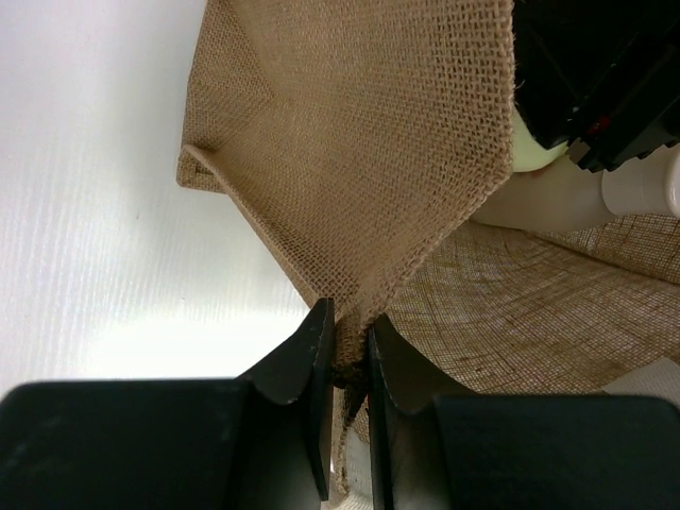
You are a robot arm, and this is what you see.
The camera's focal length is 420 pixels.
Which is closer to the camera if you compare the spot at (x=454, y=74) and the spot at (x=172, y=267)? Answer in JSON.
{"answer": "spot at (x=454, y=74)"}

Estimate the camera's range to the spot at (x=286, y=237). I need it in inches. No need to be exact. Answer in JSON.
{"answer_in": 7}

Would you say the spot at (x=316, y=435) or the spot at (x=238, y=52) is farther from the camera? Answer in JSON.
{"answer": "spot at (x=238, y=52)"}

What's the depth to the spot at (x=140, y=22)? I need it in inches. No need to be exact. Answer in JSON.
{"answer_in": 11}

